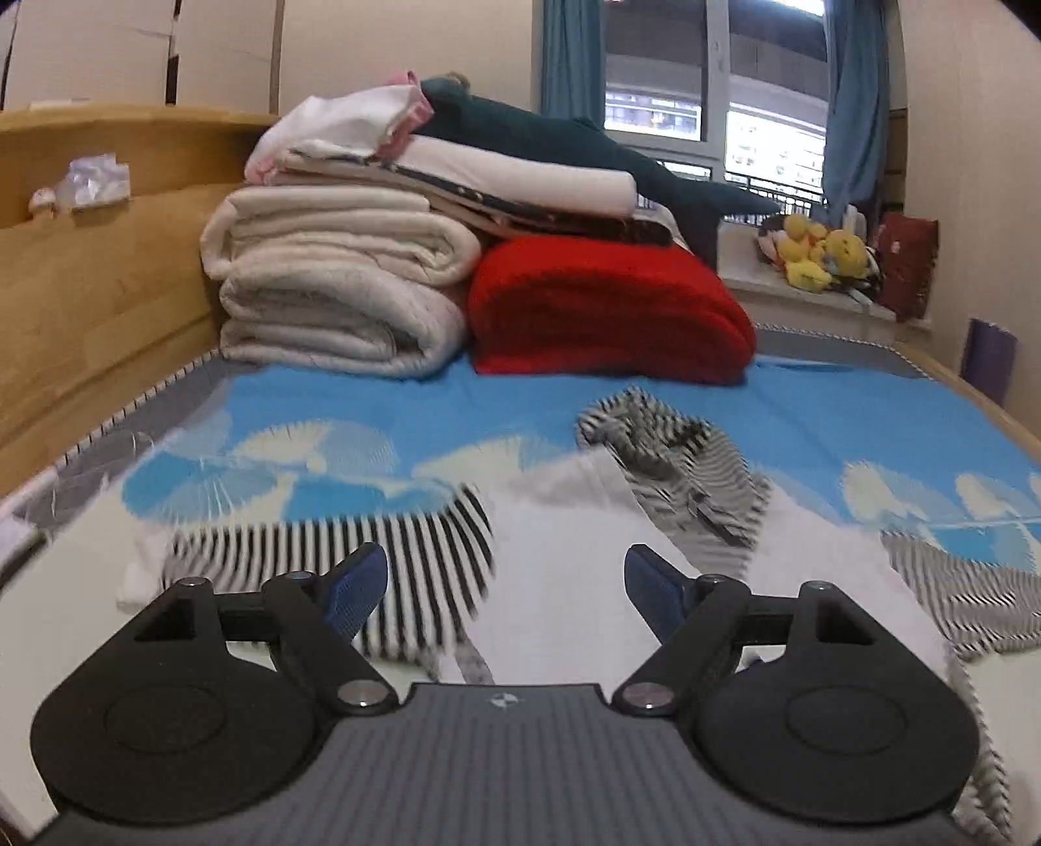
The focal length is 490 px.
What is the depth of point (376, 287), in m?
0.825
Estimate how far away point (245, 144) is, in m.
0.943
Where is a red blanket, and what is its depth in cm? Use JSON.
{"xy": [606, 312], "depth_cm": 83.6}
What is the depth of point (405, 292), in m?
0.836
